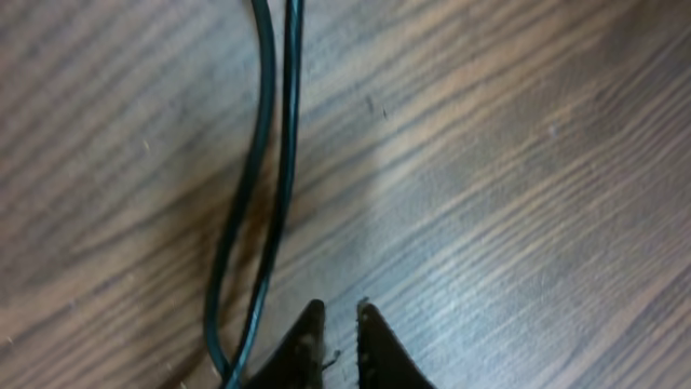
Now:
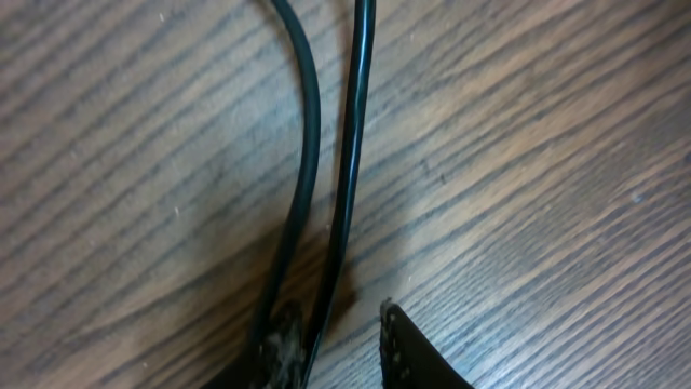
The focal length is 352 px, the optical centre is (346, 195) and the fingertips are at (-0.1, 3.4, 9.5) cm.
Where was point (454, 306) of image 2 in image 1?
[394, 225]
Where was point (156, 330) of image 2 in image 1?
[137, 248]
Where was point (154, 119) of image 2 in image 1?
[118, 60]
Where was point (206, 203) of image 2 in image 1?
[173, 139]
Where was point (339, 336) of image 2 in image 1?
[296, 248]
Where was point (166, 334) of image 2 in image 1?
[147, 252]
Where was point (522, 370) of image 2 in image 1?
[449, 274]
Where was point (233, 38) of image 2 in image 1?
out of view
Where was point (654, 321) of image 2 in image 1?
[558, 234]
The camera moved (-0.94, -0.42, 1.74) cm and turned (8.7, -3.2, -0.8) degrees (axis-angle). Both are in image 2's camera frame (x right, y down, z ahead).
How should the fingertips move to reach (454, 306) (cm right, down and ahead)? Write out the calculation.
In image 1: (394, 225)
Lens distortion: small
With the camera's turn undone = (394, 225) rotated by (-8.7, 3.2, 0.8) degrees = (415, 281)
Shift in x = 415 − 454 = -39 px
Pixels from centre = 415 − 346 = 69 px
Depth = (focal length × move right − pixels from centre × move ahead) ÷ shift = (352 × (-0.94) − 69 × 1.74) ÷ (-39) = (-330.88 − 120.06) ÷ (-39) = -450.94 ÷ (-39) = 11.6 cm
Right of the camera = (x − centre x) × depth ÷ focal length = (454 − 346) × 11.6 ÷ 352 = 3.6 cm
Down from the camera = (y − centre y) × depth ÷ focal length = (306 − 195) × 11.6 ÷ 352 = 3.7 cm
From the fingertips = (right, down, depth) − fingertips = (3.6, 3.7, 11.6) − (-0.1, 3.4, 9.5) = (3.7, 0.3, 2.1) cm
Between the fingers? no
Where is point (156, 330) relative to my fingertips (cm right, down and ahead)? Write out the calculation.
In image 1: (137, 248)
Lens distortion: small
With the camera's turn undone = (137, 248) rotated by (-8.7, 3.2, 0.8) degrees = (155, 299)
Shift in y = 299 − 330 = -31 px
Pixels from centre = 299 − 195 = 104 px
Depth = (focal length × move down − pixels from centre × move ahead) ÷ shift = (352 × (-0.42) − 104 × 1.74) ÷ (-31) = (-147.84 − 180.96) ÷ (-31) = -328.8 ÷ (-31) = 10.6 cm
Right of the camera = (x − centre x) × depth ÷ focal length = (156 − 346) × 10.6 ÷ 352 = -5.7 cm
Down from the camera = (y − centre y) × depth ÷ focal length = (330 − 195) × 10.6 ÷ 352 = 4.1 cm
From the fingertips = (right, down, depth) − fingertips = (-5.7, 4.1, 10.6) − (-0.1, 3.4, 9.5) = (-5.6, 0.7, 1.1) cm
Between the fingers? no
